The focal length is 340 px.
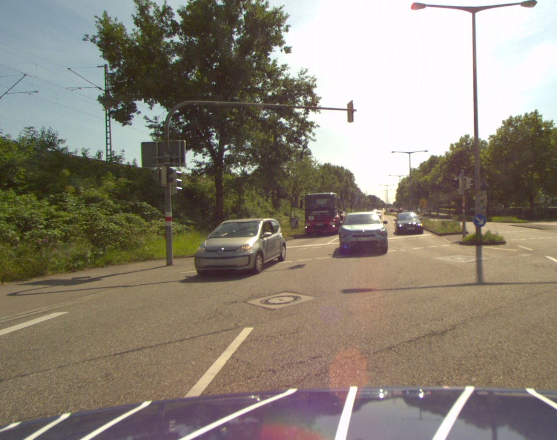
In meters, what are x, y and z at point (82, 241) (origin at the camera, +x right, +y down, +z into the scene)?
(-6.34, 0.73, 13.62)

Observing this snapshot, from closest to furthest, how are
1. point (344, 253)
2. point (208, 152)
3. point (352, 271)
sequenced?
point (352, 271)
point (344, 253)
point (208, 152)

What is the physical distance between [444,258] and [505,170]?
44.5 metres

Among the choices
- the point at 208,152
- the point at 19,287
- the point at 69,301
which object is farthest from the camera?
the point at 208,152

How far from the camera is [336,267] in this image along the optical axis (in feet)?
34.0

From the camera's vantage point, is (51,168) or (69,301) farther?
(51,168)

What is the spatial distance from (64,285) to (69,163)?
39.0 feet

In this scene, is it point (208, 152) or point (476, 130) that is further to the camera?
point (208, 152)

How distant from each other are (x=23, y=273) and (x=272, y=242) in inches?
253

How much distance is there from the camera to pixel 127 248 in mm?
14589

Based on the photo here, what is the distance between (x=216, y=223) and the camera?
91.9 feet

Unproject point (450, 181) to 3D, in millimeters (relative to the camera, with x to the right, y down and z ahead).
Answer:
(27472, -6144, 49630)

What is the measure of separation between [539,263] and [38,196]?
58.6 feet

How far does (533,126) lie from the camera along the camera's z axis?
42.7 meters

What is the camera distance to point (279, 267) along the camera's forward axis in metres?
11.1

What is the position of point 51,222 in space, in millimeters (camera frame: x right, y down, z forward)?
(-6765, 47, 12678)

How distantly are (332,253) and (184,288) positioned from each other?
6651mm

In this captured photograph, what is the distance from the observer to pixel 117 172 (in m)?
21.9

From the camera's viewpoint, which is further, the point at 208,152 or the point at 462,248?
the point at 208,152

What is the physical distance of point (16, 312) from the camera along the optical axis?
25.3 ft

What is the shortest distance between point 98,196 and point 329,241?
1097 cm

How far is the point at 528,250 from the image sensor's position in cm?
1128

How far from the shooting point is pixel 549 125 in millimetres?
40364
